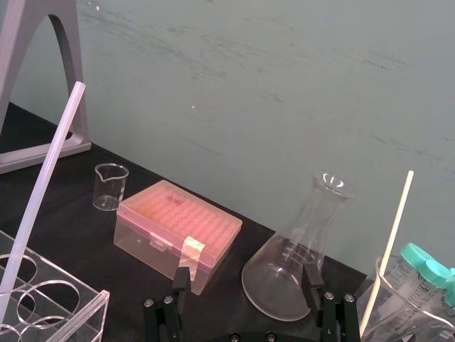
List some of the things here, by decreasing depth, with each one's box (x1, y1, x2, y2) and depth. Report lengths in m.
1. small glass beaker: [92, 163, 129, 211], 0.330 m
2. gray plastic stand: [0, 0, 91, 174], 0.294 m
3. glass Erlenmeyer flask: [242, 171, 354, 321], 0.285 m
4. pink pipette tip box: [114, 180, 242, 294], 0.274 m
5. small glass beaker: [355, 256, 455, 342], 0.247 m

